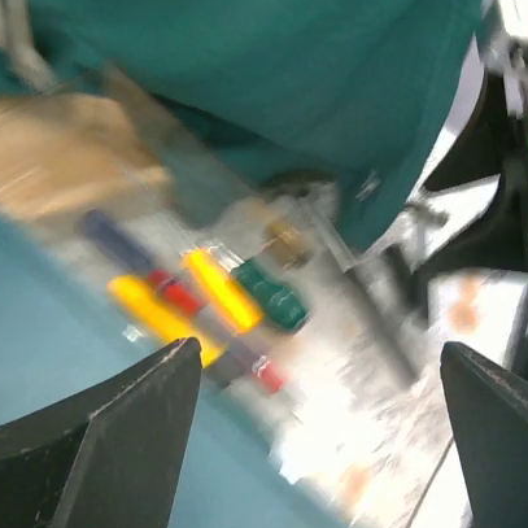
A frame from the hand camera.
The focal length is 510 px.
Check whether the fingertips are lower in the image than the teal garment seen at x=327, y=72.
yes
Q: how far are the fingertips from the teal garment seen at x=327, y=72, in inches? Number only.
10
